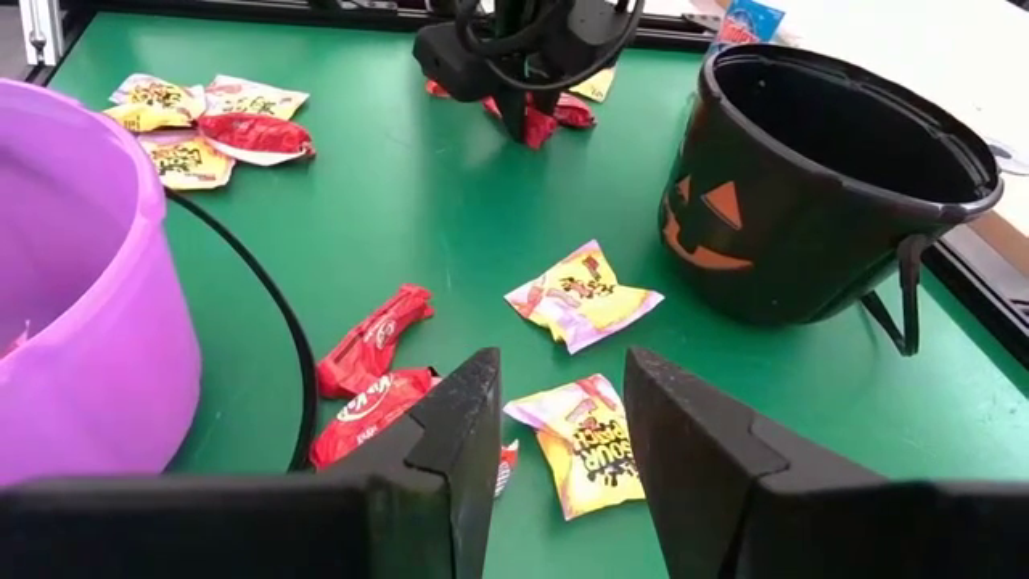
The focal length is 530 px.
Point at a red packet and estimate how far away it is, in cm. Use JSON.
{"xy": [356, 364], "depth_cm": 28.1}
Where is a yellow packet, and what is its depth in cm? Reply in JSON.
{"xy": [573, 412], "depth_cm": 28.1}
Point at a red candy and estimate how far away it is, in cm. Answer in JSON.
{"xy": [380, 404], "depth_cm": 26.4}
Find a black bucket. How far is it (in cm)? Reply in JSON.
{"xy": [859, 142], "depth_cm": 38.2}
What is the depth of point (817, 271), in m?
0.303
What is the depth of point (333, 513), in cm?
3.5
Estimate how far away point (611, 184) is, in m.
0.455
